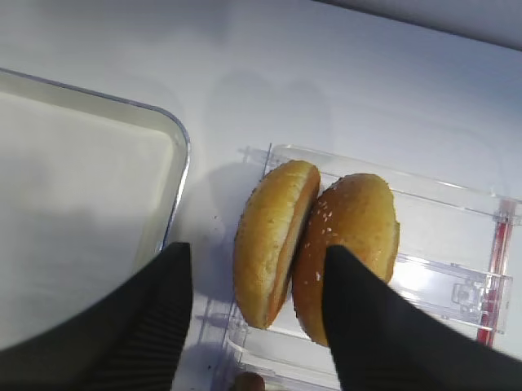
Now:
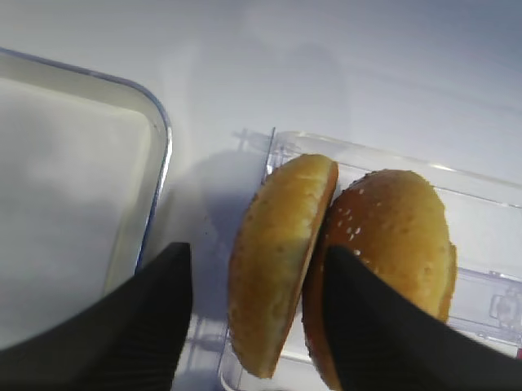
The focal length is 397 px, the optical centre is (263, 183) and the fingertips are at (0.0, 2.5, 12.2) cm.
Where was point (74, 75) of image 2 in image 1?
[114, 103]
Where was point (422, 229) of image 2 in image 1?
[374, 210]
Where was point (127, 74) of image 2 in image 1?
[155, 101]
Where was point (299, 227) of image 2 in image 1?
[285, 207]
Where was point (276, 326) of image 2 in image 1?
[268, 278]
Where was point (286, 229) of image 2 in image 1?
[275, 208]
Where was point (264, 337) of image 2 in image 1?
[259, 288]
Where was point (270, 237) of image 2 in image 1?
[264, 214]
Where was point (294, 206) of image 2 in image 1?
[281, 193]
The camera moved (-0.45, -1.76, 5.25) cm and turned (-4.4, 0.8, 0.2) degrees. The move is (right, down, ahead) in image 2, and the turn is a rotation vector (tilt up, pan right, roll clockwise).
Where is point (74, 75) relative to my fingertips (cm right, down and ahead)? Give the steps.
Same point in image 1: (114, 103)
Lens distortion: small
Corrected for the turn = (114, 103) rotated by (4.4, -0.8, -0.2) degrees = (104, 71)
Parallax in x = 104 - 74 = 30 px
Pixels from centre = 104 - 263 = -159 px
Depth = (focal length × move right - pixels from centre × move ahead) / parallax = (397 × (-0.45) - (-159) × 5.25) / 30 = (-178.65 - (-834.75)) / 30 = 656.1 / 30 = 21.9 cm
Right of the camera = (x - centre x) × depth / focal length = (74 - 263) × 21.9 / 397 = -10.4 cm
Down from the camera = (y - centre y) × depth / focal length = (75 - 183) × 21.9 / 397 = -6.0 cm
From the fingertips = (right, down, depth) - fingertips = (-10.4, -6.0, 21.9) - (0.0, 2.5, 12.2) = (-10.4, -8.5, 9.7) cm
If I closed now, would that point be between the fingertips? no
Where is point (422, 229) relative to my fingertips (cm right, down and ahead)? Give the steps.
Same point in image 1: (374, 210)
Lens distortion: small
Corrected for the turn = (374, 210) rotated by (4.4, -0.8, -0.2) degrees = (368, 179)
Parallax in x = 368 - 422 = -54 px
Pixels from centre = 368 - 263 = 105 px
Depth = (focal length × move right - pixels from centre × move ahead) / parallax = (397 × (-0.45) - 105 × 5.25) / (-54) = (-178.65 - 551.25) / (-54) = -729.9 / (-54) = 13.5 cm
Right of the camera = (x - centre x) × depth / focal length = (422 - 263) × 13.5 / 397 = 5.4 cm
Down from the camera = (y - centre y) × depth / focal length = (229 - 183) × 13.5 / 397 = 1.6 cm
From the fingertips = (right, down, depth) - fingertips = (5.4, 1.6, 13.5) - (0.0, 2.5, 12.2) = (5.4, -0.9, 1.3) cm
If I closed now, would that point be between the fingertips? no
